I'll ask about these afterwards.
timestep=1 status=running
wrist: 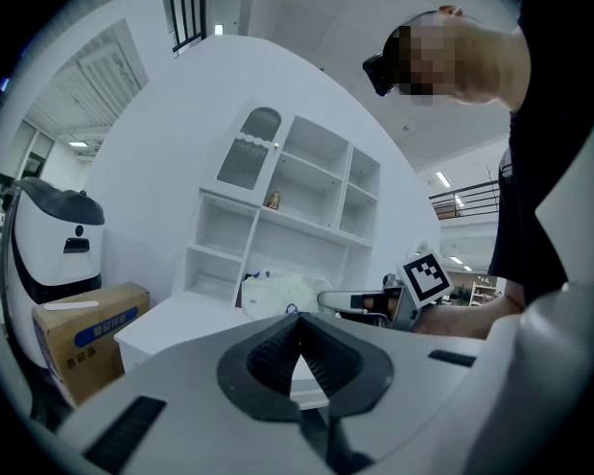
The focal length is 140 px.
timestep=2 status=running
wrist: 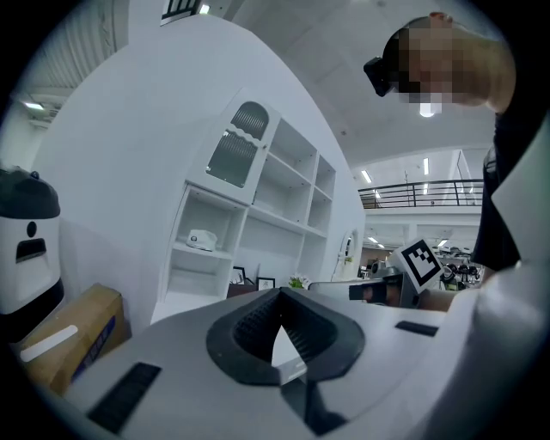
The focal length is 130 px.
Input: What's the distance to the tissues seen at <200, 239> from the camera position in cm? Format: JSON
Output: {"estimate_cm": 49.9}
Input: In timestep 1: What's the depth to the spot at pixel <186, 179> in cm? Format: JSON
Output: {"estimate_cm": 75.0}
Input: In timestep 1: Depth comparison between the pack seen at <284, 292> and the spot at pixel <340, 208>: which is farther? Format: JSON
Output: {"estimate": "spot at pixel <340, 208>"}
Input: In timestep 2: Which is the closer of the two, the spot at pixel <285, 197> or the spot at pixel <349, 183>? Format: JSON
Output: {"estimate": "spot at pixel <285, 197>"}
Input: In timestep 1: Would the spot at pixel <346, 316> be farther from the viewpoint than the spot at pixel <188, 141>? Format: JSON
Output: {"estimate": false}
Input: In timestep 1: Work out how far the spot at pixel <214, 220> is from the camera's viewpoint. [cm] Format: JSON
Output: {"estimate_cm": 78.8}
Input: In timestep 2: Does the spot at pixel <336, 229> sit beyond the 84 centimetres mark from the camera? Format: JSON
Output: {"estimate": true}
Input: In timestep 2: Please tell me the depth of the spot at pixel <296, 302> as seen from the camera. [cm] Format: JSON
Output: {"estimate_cm": 8.4}
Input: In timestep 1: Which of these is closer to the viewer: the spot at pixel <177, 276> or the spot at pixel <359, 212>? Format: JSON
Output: {"estimate": "spot at pixel <177, 276>"}
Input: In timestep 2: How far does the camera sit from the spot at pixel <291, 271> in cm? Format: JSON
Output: {"estimate_cm": 109.8}
